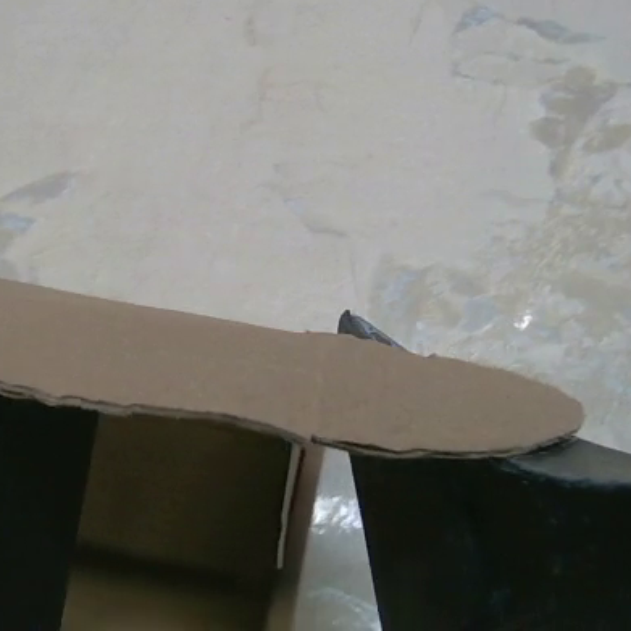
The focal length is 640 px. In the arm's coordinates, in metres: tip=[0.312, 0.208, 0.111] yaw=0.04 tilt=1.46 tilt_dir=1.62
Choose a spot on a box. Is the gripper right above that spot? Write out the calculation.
Box: at (226, 525)
Spot straight below the gripper: (239, 445)
Error right in the picture ≈ -0.005 m
Error up in the picture ≈ -0.026 m
Picture right, in the arm's axes = (cos(yaw), sin(yaw)) = (cos(0.04), sin(0.04)) = (0.999, 0.040)
Picture up, in the arm's axes = (-sin(yaw), cos(yaw)) = (-0.040, 0.999)
Move = error right × picture right + error up × picture up = -0.005 × (0.999, 0.040) + (-0.026) × (-0.040, 0.999) = (-0.004, -0.026) m
New position = tip + move = (0.312, 0.208) + (-0.004, -0.026) = (0.308, 0.182) m
Length of the move = √((-0.004)² + (-0.026)²) = 0.026 m
Lined up (within 0.02 m)? 0.026 ≥ 0.02, so no
